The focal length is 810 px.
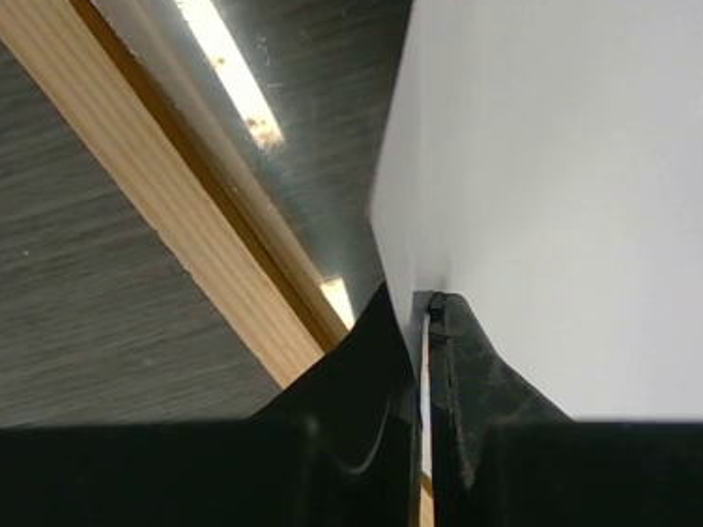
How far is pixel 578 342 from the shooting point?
224 millimetres

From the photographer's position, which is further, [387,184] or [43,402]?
[43,402]

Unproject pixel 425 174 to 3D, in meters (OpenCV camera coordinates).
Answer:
(0.018, -0.021, 0.187)

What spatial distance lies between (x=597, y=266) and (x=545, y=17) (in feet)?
0.238

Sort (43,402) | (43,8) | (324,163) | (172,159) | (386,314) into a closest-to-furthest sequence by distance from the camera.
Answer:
(386,314) → (43,8) → (172,159) → (324,163) → (43,402)

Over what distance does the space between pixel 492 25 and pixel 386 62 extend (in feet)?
0.078

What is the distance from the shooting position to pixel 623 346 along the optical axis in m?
0.226

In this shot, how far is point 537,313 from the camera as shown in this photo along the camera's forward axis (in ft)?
0.710

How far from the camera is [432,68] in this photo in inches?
6.70

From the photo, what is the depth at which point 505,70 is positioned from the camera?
17.0 cm

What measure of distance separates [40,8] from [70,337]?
3.87 inches

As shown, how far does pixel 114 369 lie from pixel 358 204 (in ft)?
0.270

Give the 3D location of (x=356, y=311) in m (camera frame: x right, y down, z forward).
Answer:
(0.002, 0.012, 0.214)

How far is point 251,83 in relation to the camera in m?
0.172

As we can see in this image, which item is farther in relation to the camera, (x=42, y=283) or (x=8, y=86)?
(x=42, y=283)

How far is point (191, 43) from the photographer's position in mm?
166

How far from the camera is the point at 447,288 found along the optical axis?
209 millimetres

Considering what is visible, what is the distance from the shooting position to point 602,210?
0.639ft

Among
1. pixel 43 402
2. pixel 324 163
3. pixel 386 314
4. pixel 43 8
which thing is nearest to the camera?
pixel 386 314

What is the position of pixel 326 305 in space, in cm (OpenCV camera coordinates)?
(-0.6, 1.0, 20.8)

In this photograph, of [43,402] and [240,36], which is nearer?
[240,36]

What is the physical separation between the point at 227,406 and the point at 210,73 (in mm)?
103

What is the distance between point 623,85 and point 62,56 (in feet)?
0.377
